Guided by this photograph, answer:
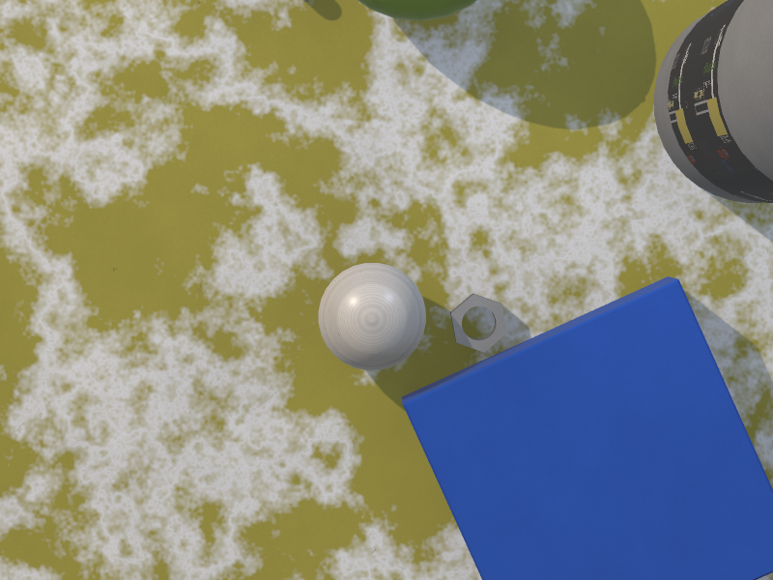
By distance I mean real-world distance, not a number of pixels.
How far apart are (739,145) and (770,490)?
0.577 ft

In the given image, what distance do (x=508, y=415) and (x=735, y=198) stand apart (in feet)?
0.379

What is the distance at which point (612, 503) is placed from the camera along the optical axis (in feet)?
2.499

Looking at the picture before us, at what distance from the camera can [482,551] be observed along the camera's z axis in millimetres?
762

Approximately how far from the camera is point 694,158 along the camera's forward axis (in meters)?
0.732

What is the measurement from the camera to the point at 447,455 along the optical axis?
0.761 meters

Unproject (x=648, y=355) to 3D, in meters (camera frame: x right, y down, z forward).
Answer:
(0.095, 0.024, 0.760)

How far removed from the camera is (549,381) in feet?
2.494

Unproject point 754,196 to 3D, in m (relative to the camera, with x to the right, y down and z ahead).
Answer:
(0.127, -0.032, 0.720)

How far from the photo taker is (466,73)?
2.580ft

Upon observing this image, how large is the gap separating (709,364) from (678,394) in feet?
0.051

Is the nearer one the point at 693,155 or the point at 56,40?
the point at 693,155

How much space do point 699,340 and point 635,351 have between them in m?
0.024

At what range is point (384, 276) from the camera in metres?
0.757

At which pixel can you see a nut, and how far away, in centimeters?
[497,329], 78.0 centimeters

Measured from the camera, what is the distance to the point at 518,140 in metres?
0.787

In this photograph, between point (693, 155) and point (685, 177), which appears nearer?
point (693, 155)
